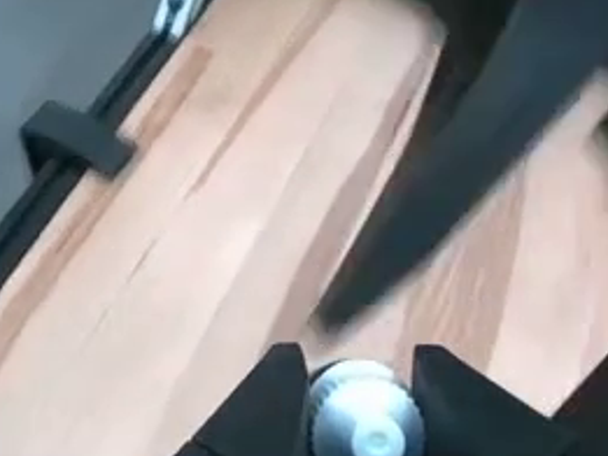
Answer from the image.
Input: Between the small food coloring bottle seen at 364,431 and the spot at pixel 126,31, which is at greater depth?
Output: spot at pixel 126,31
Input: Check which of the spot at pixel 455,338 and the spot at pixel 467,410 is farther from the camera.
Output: spot at pixel 455,338
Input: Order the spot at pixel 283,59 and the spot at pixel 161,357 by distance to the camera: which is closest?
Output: spot at pixel 161,357
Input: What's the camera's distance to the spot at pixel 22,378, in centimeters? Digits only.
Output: 34.3
